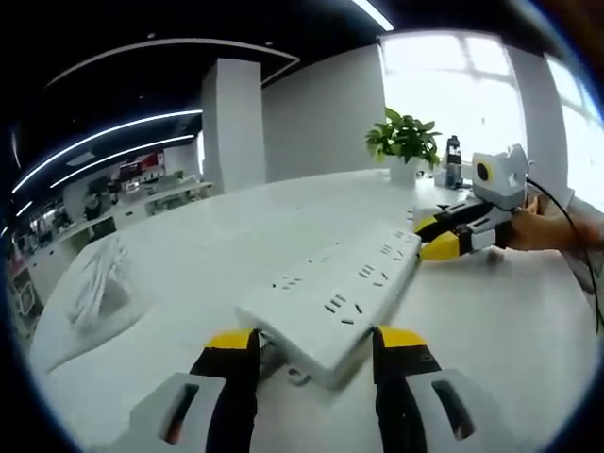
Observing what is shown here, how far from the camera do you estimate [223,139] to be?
2174 mm

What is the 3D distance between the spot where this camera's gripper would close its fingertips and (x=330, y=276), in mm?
32

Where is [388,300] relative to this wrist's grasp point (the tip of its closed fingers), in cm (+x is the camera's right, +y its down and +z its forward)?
(5.5, -0.8, 0.0)

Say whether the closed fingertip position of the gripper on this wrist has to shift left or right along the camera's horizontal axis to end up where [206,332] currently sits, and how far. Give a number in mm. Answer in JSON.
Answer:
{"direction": "left", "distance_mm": 86}

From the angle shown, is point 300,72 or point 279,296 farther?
point 300,72

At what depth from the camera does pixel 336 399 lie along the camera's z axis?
0.09m

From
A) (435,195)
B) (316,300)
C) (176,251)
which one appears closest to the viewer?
(316,300)

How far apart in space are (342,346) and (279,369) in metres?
0.05

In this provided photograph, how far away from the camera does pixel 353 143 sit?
2391 mm

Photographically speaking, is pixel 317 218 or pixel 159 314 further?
pixel 317 218

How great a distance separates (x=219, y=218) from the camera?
459 mm

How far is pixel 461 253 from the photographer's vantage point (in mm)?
178

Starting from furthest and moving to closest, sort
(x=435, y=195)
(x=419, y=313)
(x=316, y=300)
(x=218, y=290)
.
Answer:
(x=435, y=195) > (x=218, y=290) > (x=419, y=313) > (x=316, y=300)

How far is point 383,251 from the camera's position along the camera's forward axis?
169 millimetres

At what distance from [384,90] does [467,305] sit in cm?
262.9

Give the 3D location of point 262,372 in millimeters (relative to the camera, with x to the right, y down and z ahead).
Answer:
(-31, 86, 105)

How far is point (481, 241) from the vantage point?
165 millimetres

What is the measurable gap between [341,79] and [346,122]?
26.67 inches

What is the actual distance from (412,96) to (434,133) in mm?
1585

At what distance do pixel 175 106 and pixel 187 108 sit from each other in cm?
30.4

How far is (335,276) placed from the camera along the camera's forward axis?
0.450 ft

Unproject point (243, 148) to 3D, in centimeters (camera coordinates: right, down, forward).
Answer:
(-93.0, -122.0, 242.0)

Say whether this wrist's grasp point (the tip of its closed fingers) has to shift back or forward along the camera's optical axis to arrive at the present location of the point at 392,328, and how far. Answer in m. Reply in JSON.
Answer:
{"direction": "back", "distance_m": 0.029}

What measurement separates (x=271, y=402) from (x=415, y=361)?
0.08 m

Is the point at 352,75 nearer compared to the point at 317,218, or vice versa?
the point at 317,218

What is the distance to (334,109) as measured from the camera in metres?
2.36

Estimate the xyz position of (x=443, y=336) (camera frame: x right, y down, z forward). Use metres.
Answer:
(0.100, 0.075, 0.115)
